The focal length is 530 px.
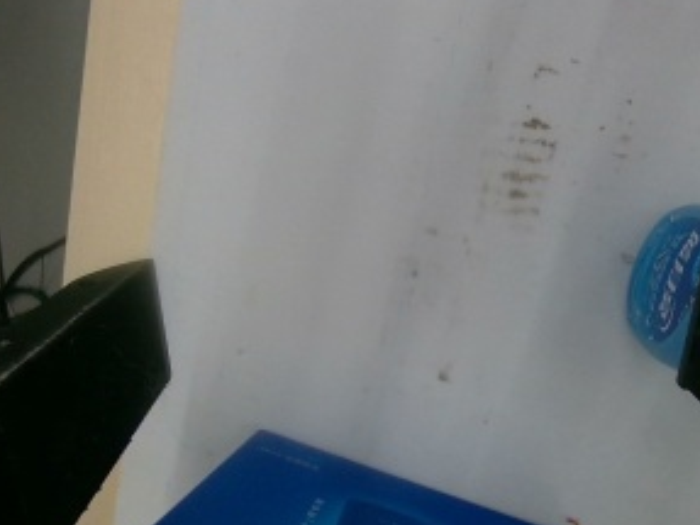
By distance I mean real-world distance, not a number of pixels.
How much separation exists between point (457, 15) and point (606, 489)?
0.329 meters

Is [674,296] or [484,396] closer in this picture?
[674,296]

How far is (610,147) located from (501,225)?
0.082 meters

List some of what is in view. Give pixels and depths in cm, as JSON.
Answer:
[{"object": "blue box", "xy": [340, 511], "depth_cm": 33.6}, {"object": "bottle", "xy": [681, 286], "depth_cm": 24.9}]

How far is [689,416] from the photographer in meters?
0.331

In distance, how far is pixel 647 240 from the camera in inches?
12.48

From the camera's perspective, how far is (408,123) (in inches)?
13.90

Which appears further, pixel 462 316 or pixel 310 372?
pixel 310 372

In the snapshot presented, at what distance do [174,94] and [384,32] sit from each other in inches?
6.35

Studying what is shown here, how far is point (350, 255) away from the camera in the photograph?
14.83 inches

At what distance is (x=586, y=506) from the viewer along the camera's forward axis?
35.6 cm

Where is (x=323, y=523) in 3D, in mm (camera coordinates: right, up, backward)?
(-16, -158, -321)

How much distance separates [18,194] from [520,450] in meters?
1.280

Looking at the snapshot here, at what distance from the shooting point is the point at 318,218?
379 mm

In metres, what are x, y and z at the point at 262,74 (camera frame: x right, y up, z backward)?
(-0.062, 0.133, -0.375)

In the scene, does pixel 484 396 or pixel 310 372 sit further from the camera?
pixel 310 372

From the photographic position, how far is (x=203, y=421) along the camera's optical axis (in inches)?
16.87

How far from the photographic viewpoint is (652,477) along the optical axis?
1.123ft
